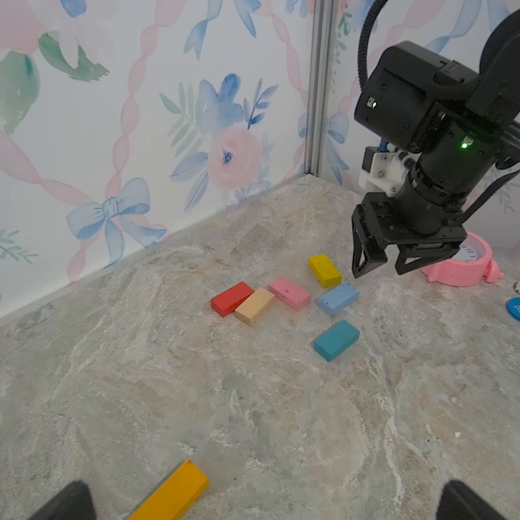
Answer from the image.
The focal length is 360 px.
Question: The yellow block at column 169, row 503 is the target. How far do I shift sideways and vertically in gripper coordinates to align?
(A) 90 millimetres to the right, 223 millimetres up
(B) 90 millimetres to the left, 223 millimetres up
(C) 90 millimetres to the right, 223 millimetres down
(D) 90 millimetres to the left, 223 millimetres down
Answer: D

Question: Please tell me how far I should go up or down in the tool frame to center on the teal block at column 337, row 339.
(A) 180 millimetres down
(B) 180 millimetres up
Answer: A

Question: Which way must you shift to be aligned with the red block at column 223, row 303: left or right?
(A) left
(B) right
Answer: A

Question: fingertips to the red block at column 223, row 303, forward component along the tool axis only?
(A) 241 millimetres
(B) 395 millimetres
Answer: B

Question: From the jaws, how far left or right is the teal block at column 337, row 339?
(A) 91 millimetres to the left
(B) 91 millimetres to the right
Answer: B

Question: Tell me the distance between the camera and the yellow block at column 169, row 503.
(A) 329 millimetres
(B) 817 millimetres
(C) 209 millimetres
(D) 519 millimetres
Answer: A

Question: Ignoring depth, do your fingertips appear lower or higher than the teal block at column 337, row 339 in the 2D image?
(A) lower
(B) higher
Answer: A

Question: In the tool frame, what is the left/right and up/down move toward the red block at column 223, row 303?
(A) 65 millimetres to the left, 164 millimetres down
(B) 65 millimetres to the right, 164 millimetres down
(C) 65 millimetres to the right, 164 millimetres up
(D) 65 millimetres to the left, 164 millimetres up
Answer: A

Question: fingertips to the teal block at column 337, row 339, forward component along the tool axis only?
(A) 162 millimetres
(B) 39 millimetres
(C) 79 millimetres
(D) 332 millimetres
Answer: D

